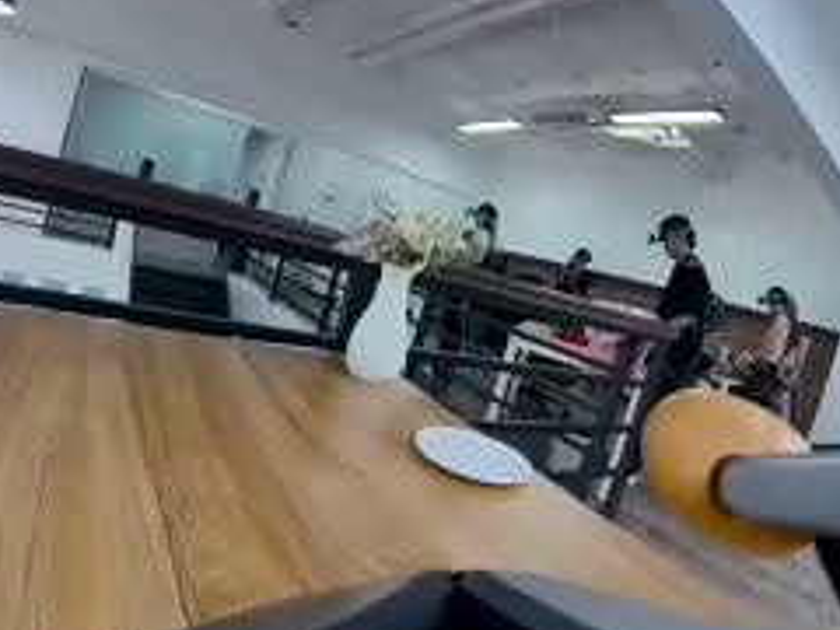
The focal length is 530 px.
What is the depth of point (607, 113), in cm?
467.2
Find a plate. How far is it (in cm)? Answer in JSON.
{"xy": [467, 456], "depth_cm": 64.6}
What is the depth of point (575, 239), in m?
5.689
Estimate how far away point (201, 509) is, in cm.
38.3
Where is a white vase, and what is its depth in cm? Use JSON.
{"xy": [379, 337], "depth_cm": 87.8}
